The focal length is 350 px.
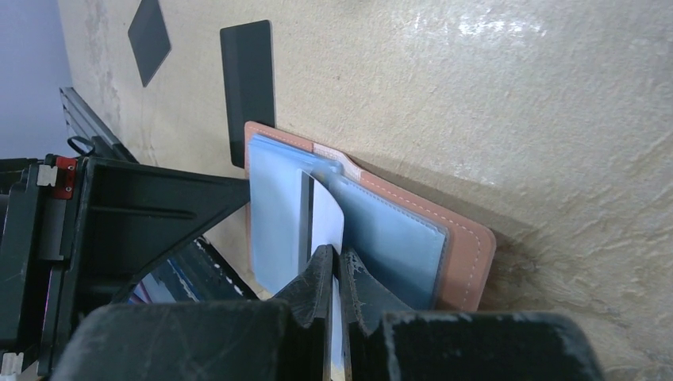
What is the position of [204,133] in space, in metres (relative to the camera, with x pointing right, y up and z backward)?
(-0.104, 0.046, -0.256)

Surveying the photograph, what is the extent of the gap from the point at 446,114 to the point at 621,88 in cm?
4.8

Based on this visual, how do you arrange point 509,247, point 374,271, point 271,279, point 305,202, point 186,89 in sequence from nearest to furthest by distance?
point 509,247 < point 374,271 < point 305,202 < point 271,279 < point 186,89

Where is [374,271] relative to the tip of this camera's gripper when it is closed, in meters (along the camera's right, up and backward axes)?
(0.016, -0.008, -0.004)

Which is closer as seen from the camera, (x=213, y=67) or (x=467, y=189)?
(x=467, y=189)

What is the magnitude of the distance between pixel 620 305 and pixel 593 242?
19 mm

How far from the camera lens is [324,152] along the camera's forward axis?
167 millimetres

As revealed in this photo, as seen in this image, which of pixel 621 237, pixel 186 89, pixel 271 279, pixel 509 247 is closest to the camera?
pixel 621 237

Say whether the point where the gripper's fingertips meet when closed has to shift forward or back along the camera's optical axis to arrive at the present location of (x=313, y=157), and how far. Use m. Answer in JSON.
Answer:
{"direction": "forward", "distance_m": 0.020}

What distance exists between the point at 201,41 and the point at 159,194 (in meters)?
0.112

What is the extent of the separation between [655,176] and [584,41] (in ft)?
0.127

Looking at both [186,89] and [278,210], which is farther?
[186,89]

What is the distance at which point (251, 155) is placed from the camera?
196mm

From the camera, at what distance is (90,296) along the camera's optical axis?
0.165 m

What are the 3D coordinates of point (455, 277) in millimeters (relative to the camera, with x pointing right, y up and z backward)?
(40, -29, -123)

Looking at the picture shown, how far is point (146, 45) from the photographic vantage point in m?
0.297

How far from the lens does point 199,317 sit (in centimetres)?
3.3

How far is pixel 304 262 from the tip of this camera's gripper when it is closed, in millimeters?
49

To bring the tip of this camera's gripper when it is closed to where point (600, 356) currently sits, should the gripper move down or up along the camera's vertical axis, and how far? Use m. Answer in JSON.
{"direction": "down", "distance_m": 0.023}

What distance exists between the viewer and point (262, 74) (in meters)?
0.189

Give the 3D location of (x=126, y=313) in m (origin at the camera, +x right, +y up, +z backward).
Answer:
(-0.021, -0.011, -0.033)

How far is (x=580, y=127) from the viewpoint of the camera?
93 mm

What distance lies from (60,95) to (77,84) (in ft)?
0.312

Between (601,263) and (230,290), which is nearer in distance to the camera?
(601,263)

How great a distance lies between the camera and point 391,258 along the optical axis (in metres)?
0.143

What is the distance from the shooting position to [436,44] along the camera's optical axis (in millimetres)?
117

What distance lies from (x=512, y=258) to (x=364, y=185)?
0.064 meters
